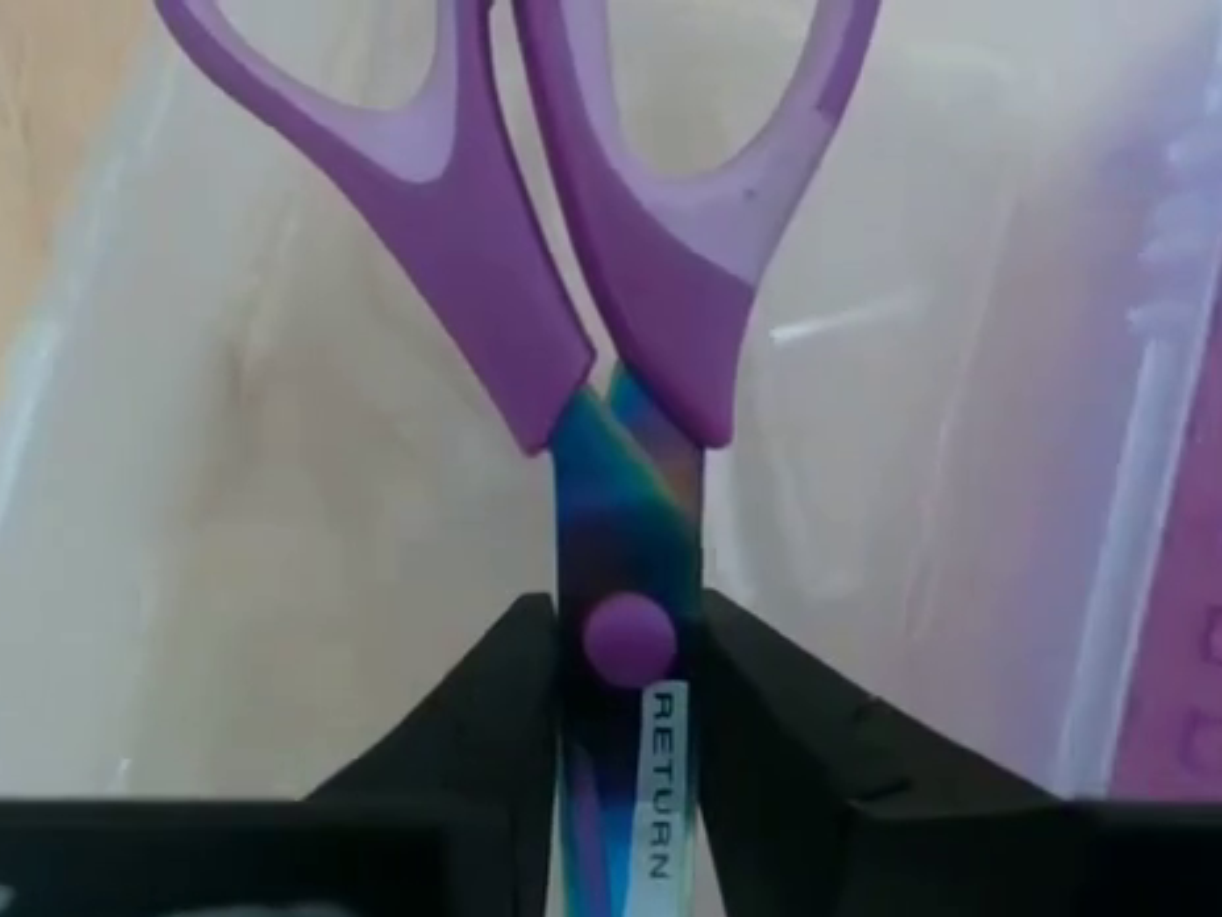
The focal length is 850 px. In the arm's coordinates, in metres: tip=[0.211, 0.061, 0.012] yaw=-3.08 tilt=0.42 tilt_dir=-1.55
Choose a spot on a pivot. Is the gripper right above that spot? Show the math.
Pivot: at (622, 636)
Going straight down, the gripper lands at: (614, 623)
Offset right in the picture ≈ -0.002 m
Offset up in the picture ≈ 0.001 m
Picture right, in the arm's axes = (cos(yaw), sin(yaw)) = (cos(-3.08), sin(-3.08)) = (-0.998, -0.062)
Picture up, in the arm's axes = (-sin(yaw), cos(yaw)) = (0.062, -0.998)
Move = offset right × picture right + offset up × picture up = -0.002 × (-0.998, -0.062) + 0.001 × (0.062, -0.998) = (0.002, -0.001) m
Goal = tip + move = (0.211, 0.061) + (0.002, -0.001) = (0.213, 0.060) m
Length of the move = √(0.002² + (-0.001)²) = 0.002 m
Lined up (within 0.02 m)? 0.002 < 0.02, so yes
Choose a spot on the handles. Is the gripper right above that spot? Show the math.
Handles: at (470, 222)
Going straight down, the gripper lands at: (614, 623)
Offset right in the picture ≈ -0.017 m
Offset up in the picture ≈ 0.042 m
Picture right, in the arm's axes = (cos(yaw), sin(yaw)) = (cos(-3.08), sin(-3.08)) = (-0.998, -0.062)
Picture up, in the arm's axes = (-sin(yaw), cos(yaw)) = (0.062, -0.998)
Move = offset right × picture right + offset up × picture up = -0.017 × (-0.998, -0.062) + 0.042 × (0.062, -0.998) = (0.020, -0.041) m
Goal = tip + move = (0.211, 0.061) + (0.020, -0.041) = (0.231, 0.020) m
Length of the move = √(0.020² + (-0.041)²) = 0.046 m
Lined up (within 0.02 m)? 0.046 ≥ 0.02, so no
